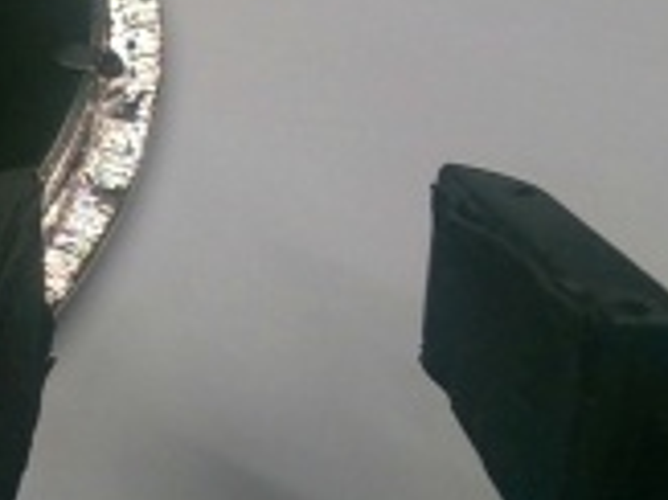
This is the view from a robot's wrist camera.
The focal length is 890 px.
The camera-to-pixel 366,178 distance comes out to 176 mm.
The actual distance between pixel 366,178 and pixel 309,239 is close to 20 mm.
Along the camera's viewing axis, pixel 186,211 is 161 mm out.
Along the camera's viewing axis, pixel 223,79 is 183 mm out.
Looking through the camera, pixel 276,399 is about 144 mm away.
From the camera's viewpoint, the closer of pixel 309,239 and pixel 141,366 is pixel 141,366.
